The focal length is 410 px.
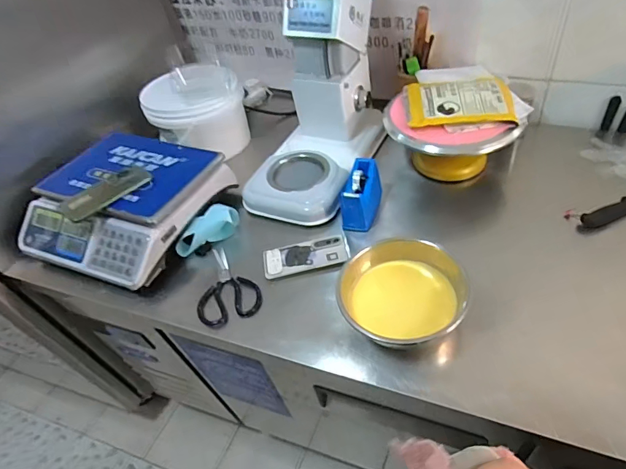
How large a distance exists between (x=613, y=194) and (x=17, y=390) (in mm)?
1999

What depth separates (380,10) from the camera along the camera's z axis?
1.04m

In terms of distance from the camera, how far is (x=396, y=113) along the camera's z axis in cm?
91.1

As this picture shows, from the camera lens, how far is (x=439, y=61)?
105.0 centimetres

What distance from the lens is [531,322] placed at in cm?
65.4

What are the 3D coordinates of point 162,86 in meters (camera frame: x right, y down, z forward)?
(-0.336, -0.334, 1.044)

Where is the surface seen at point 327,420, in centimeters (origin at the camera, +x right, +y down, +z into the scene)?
(5.1, 60.6, 129.8)

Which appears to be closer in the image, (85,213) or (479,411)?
(479,411)

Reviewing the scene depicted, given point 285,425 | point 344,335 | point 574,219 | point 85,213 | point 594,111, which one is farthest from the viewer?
point 285,425

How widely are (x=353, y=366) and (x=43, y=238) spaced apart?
0.68 meters

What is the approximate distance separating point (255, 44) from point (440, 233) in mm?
763

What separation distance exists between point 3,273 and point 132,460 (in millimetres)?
789

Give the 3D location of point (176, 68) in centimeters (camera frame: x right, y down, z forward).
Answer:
(-30.7, -37.8, 105.6)

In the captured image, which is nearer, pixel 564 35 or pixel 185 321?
pixel 185 321

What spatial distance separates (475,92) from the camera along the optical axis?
873 millimetres

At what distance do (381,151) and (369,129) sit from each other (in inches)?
2.43

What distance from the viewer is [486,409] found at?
566mm

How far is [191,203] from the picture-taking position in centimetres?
88.0

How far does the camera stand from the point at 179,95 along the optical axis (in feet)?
3.40

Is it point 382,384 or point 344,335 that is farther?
point 344,335

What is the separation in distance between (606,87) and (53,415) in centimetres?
196.1

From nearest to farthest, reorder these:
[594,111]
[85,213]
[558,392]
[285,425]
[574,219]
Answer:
1. [558,392]
2. [574,219]
3. [85,213]
4. [594,111]
5. [285,425]

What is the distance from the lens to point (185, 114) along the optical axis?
1.02 meters
